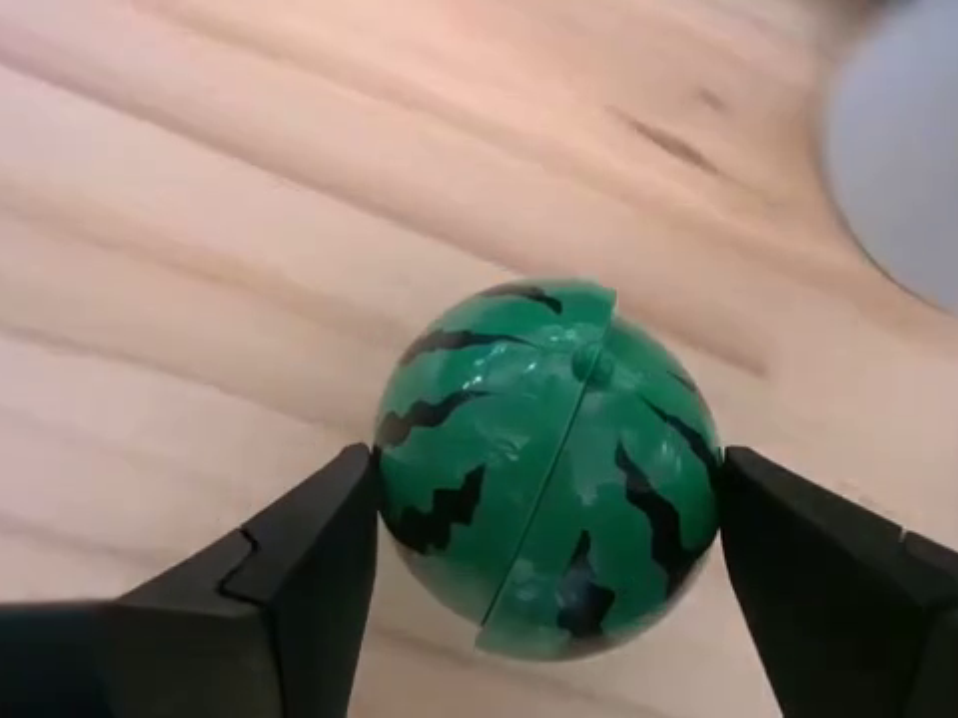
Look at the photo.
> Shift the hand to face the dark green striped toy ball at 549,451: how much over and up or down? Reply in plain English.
0.4cm left and 1.3cm up, then it's aligned.
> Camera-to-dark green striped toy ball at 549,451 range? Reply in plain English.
Estimated at 9.0cm.
